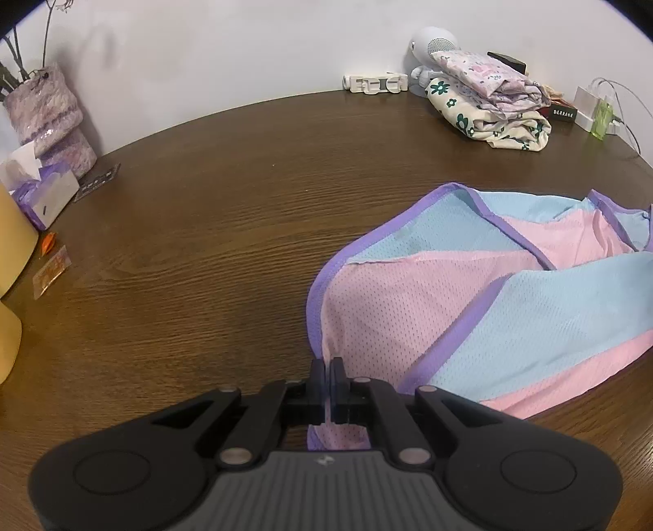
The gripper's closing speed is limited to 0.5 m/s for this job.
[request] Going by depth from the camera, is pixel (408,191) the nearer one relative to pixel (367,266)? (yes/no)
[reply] No.
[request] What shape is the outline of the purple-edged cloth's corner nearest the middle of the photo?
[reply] It is a rounded curve.
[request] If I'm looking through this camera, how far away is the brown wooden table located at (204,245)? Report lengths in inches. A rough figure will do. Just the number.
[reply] 9
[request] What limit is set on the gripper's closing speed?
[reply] 0.5 m/s
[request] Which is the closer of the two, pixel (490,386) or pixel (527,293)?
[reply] pixel (490,386)
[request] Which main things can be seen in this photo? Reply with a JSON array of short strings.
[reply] ["wooden table", "pink and blue cloth with purple trim", "folded patterned fabrics", "small green bottle", "tissue pack", "textured vase with stems", "yellow object", "black gripper"]
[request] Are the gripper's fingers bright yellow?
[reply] No, they are black.
